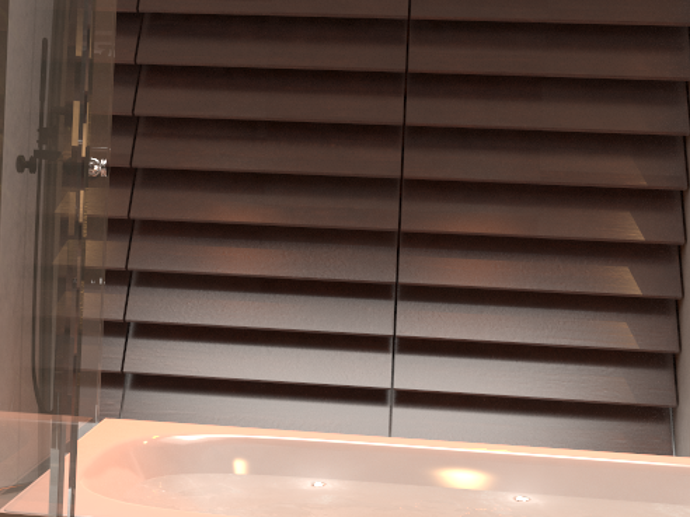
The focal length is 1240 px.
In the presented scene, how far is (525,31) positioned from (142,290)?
1675 mm

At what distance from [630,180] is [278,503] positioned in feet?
7.49

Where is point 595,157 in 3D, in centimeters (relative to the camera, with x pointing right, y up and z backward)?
(88, 36, -448)

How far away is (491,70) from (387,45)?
1.24 ft

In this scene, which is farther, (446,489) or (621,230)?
(621,230)

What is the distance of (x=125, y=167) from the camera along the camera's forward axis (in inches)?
180

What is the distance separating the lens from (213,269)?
4.49 metres

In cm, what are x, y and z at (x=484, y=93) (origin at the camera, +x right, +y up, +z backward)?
(50, 59, -450)

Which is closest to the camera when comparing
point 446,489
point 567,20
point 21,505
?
point 21,505

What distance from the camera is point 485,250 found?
4.53 metres

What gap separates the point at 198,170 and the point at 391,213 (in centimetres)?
73

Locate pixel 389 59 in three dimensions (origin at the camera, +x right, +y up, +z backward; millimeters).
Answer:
(156, 711, -4453)

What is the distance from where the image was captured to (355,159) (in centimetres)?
449

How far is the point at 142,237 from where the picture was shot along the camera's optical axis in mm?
4551

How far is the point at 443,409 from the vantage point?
4.56 m

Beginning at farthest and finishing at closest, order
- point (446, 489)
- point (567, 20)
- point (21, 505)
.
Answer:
point (567, 20)
point (446, 489)
point (21, 505)

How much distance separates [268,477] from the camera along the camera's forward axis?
2859 mm

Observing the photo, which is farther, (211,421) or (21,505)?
(211,421)

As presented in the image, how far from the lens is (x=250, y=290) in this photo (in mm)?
4559

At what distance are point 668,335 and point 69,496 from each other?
4.13 meters

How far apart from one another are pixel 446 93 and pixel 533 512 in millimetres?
2127

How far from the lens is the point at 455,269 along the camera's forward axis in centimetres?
450
